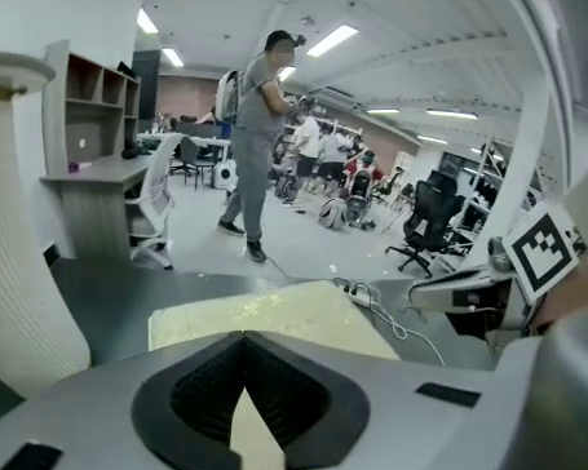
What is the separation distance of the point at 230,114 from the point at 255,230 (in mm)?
978

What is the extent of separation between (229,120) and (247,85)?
32.3 cm

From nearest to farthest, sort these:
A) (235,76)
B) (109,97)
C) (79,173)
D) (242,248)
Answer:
(79,173) < (109,97) < (235,76) < (242,248)

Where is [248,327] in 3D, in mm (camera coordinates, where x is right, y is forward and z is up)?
(-54, 232, -120)

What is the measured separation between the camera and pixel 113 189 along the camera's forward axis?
0.596 m

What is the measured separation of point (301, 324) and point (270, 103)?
1356 millimetres

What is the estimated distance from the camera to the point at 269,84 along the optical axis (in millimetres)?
1087

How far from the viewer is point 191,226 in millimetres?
1818

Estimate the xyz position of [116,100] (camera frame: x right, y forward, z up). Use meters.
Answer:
(-1.081, 0.768, 0.915)

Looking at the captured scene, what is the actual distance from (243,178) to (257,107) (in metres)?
0.530

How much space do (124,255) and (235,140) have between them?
109.0 centimetres

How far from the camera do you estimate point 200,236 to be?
5.582 ft

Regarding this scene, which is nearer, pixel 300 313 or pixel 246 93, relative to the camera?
pixel 300 313

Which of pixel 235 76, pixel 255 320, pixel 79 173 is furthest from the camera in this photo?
pixel 235 76

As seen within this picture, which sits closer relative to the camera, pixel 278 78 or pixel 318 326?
pixel 318 326

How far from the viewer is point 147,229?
83.4cm

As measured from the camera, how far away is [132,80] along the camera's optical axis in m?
0.847

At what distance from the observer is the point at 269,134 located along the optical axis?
1299 millimetres

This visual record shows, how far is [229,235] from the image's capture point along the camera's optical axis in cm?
188.9

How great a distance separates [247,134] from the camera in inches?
49.71

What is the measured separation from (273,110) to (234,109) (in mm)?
337

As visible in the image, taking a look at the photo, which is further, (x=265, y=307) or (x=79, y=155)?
(x=79, y=155)

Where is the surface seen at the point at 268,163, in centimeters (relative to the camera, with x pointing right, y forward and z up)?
(-18.3, 143.0, 55.0)
